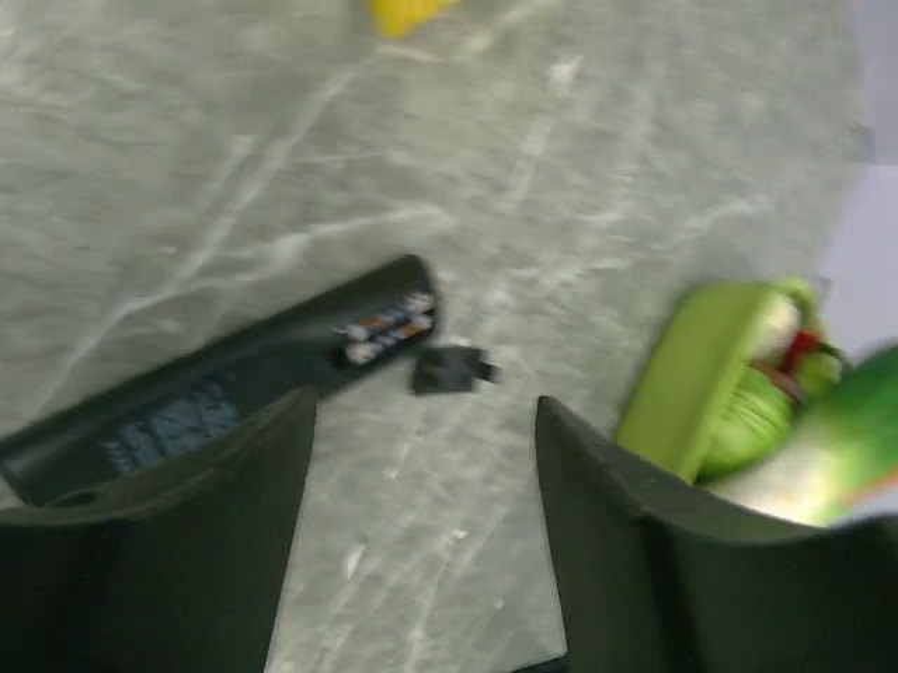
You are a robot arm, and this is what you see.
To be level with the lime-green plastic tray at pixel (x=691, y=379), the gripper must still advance 0.17 meters.
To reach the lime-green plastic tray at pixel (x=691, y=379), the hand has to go right.
